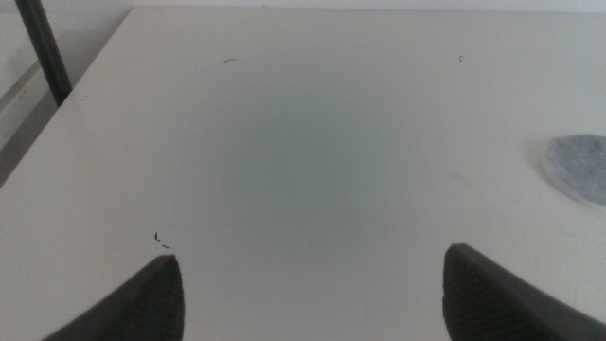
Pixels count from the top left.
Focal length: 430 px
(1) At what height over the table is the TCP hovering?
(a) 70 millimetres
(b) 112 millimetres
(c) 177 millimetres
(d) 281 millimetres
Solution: (b)
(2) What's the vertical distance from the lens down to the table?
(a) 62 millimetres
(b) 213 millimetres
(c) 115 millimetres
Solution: (b)
